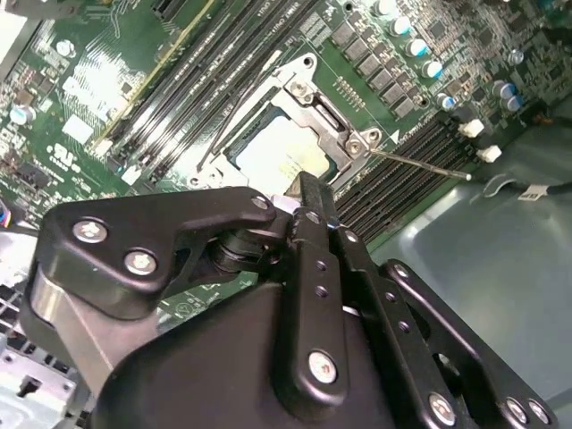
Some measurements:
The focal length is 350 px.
> How far does the camera sit from the spot at (x=38, y=177) (centimeters)? Just the number.
21.1
> Which is farther away in this picture, the spot at (x=159, y=164) or the spot at (x=542, y=214)?
spot at (x=159, y=164)
> Estimate how far from the lens the spot at (x=370, y=116) is. Measure in centimeters. Just the number.
20.5
> the spot at (x=56, y=161) or the spot at (x=93, y=298) nearer to camera
spot at (x=93, y=298)
